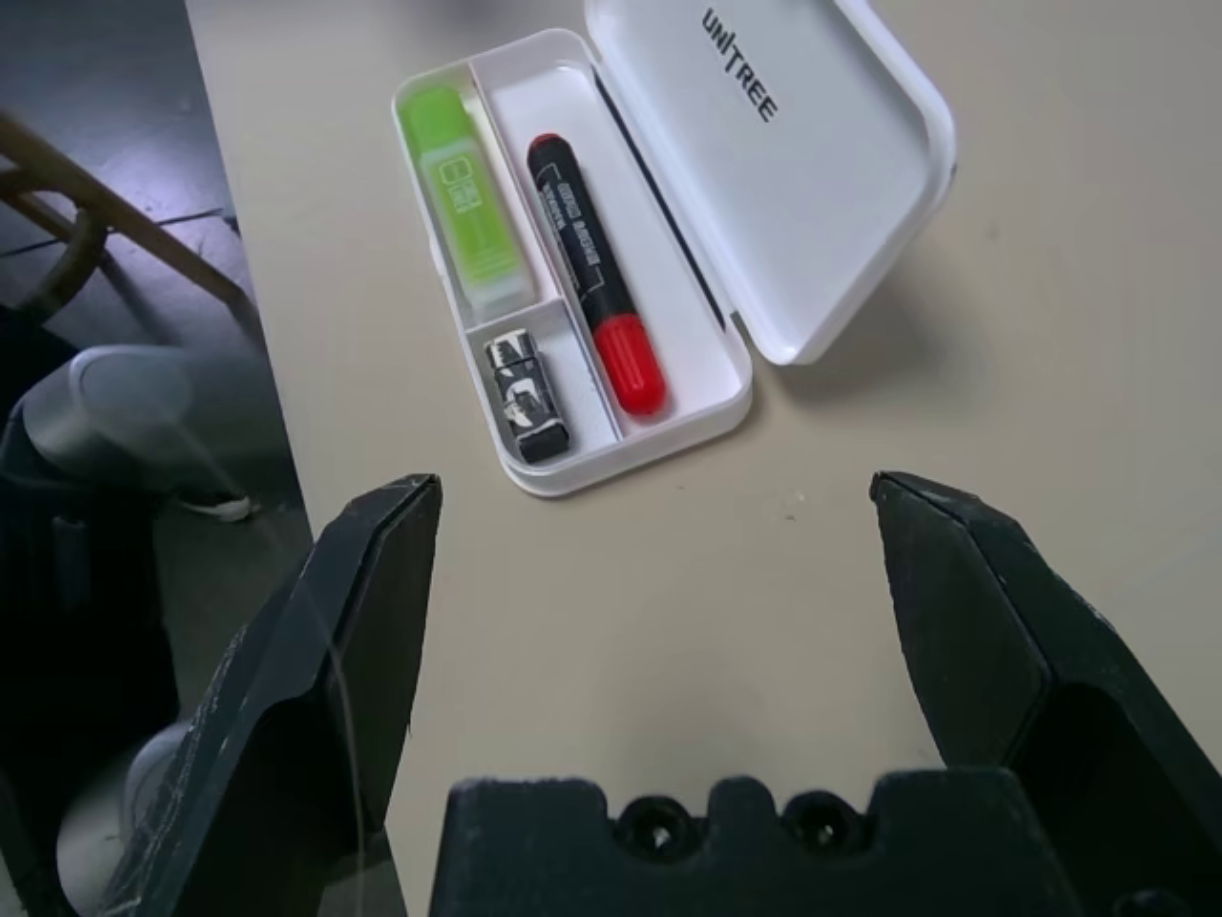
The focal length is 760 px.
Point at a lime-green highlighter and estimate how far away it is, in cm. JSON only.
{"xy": [440, 128], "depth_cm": 30.0}
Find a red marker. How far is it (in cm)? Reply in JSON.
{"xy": [621, 342], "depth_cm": 24.7}
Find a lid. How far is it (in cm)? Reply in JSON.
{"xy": [795, 138], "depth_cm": 21.9}
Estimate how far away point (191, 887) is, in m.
0.061
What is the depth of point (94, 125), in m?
1.472
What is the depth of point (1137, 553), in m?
0.209
